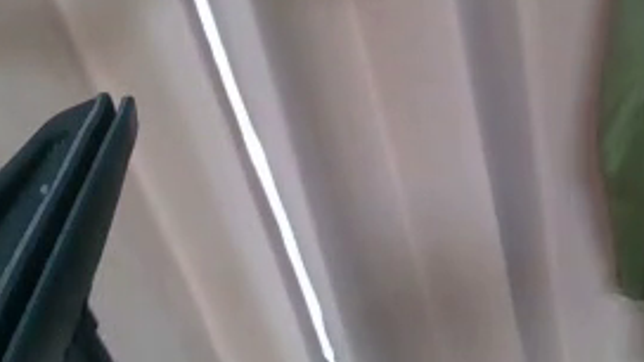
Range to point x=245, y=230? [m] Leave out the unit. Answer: 0.641
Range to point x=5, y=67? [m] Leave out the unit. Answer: 0.543
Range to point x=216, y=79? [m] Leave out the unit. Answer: 0.549
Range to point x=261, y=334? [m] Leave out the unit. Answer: 0.726
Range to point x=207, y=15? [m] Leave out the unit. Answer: 0.518
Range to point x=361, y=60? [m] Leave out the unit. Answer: 0.577
